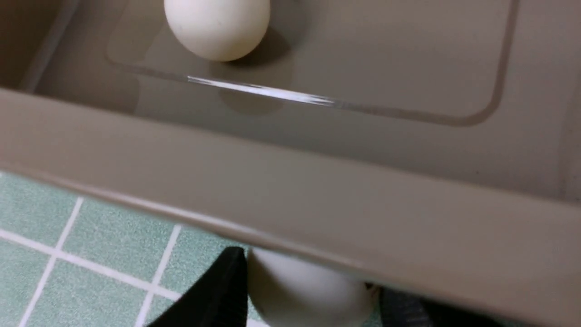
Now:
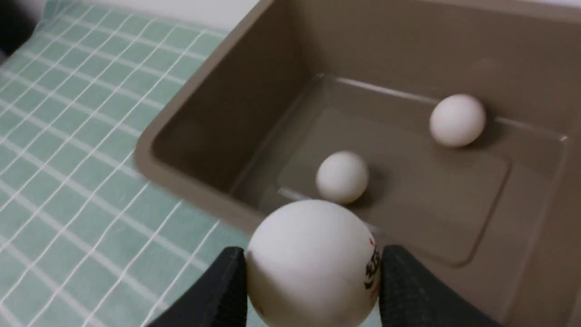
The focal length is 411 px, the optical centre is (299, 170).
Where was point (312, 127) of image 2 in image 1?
out of view
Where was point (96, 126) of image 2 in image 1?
out of view
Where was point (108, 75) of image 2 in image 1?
out of view
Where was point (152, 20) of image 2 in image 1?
out of view
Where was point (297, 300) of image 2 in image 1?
moved
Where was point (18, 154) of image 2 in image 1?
out of view
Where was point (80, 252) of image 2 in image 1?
out of view
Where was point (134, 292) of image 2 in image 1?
out of view
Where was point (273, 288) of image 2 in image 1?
moved
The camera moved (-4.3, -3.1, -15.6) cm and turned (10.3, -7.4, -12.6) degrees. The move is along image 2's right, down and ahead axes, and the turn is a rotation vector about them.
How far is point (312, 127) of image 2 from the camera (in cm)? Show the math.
Same point in image 1: out of view, so can't triangulate
Depth by eye ≈ 38.9 cm
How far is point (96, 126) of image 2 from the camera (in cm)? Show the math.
Same point in image 1: out of view, so can't triangulate
Depth by eye ≈ 47.2 cm
